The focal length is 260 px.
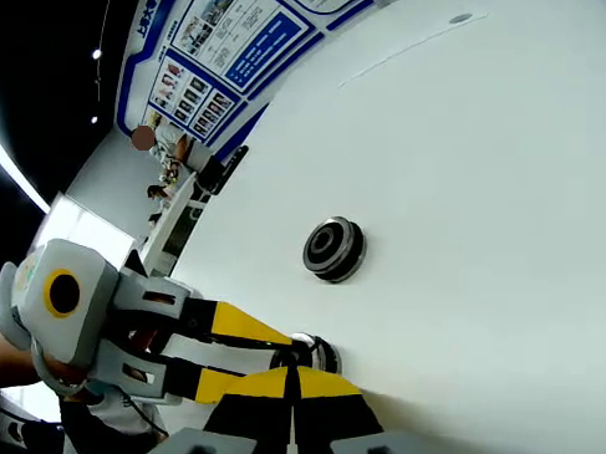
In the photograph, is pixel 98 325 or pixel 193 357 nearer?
pixel 98 325

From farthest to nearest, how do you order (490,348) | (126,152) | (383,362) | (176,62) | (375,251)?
(126,152) → (176,62) → (375,251) → (383,362) → (490,348)

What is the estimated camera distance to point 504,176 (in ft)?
0.372

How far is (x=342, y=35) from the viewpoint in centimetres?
76.8

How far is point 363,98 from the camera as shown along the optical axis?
0.305 metres

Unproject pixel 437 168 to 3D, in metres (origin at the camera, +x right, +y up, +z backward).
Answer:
(0.090, 0.040, -0.157)

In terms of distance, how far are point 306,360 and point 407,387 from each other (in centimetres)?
5.4

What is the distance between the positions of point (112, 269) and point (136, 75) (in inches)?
148.69

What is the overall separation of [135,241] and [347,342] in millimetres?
4707

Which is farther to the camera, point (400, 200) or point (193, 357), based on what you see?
point (193, 357)

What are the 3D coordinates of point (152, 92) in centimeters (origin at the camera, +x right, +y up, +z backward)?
(-200.6, 186.8, -281.0)

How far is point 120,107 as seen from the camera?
317.9 centimetres

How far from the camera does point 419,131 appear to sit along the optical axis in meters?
0.190

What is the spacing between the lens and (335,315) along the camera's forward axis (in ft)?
0.507

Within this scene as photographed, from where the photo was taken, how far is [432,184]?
15.3 centimetres

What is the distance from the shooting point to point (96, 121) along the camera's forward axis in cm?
288.7

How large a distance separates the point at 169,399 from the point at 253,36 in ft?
8.516

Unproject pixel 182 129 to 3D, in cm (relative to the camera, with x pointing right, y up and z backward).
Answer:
(-176.8, 146.9, -343.1)

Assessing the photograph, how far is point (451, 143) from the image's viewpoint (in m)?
0.157

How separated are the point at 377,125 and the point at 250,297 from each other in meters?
0.211

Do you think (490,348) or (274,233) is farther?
(274,233)

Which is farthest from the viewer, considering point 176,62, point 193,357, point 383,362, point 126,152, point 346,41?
point 126,152

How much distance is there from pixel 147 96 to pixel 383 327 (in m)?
4.016
